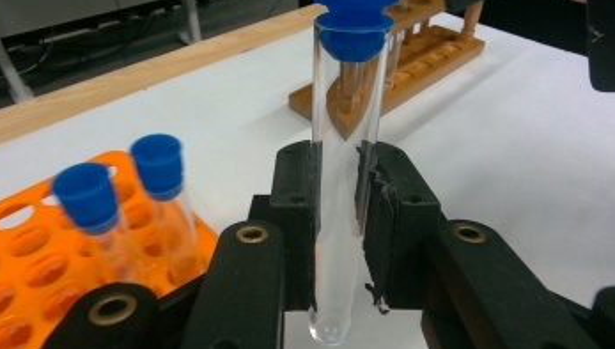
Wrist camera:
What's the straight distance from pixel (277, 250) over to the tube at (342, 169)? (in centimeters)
1.9 centimetres.

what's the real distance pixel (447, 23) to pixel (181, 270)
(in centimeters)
46.5 centimetres.

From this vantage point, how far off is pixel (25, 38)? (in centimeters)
172.0 centimetres.

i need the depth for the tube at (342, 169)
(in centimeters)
7.1 centimetres.

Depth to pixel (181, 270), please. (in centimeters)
16.3 centimetres.

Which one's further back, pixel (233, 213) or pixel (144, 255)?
Pixel (233, 213).

